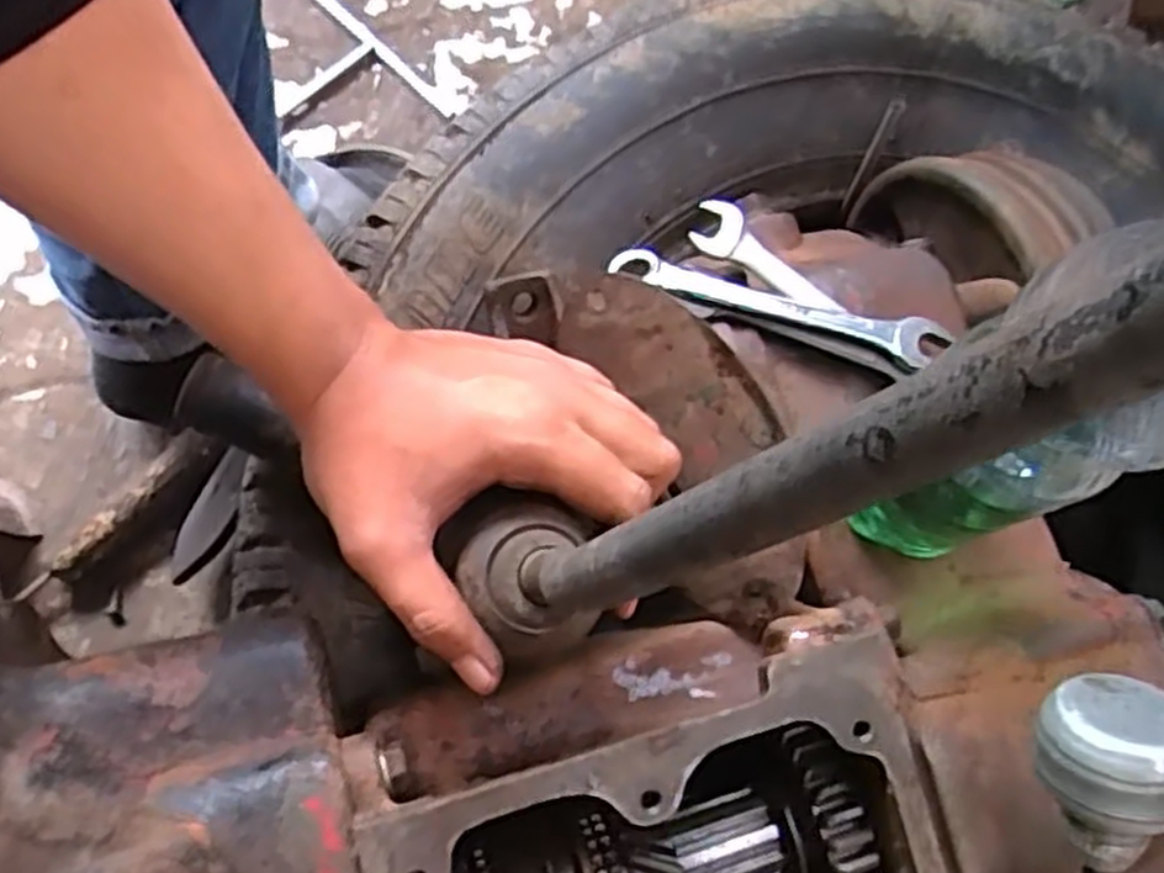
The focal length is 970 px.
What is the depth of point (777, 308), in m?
0.44
